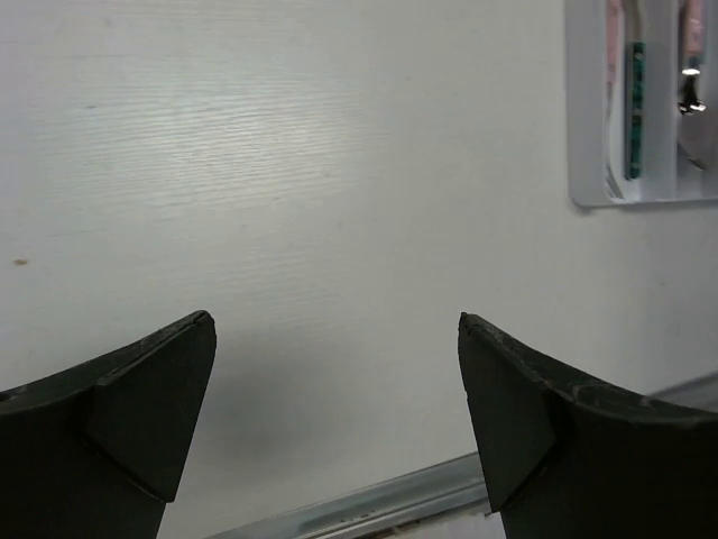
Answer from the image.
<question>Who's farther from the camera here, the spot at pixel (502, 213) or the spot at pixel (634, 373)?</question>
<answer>spot at pixel (634, 373)</answer>
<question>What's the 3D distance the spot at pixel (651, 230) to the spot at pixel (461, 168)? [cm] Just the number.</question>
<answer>21.2</answer>
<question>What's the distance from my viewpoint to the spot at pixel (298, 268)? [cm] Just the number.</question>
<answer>31.0</answer>
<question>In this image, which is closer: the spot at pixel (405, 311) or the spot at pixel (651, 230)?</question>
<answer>spot at pixel (405, 311)</answer>
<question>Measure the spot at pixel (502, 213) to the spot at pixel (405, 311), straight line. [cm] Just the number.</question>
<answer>11.4</answer>
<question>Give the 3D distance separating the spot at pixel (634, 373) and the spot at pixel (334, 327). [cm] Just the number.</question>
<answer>30.6</answer>
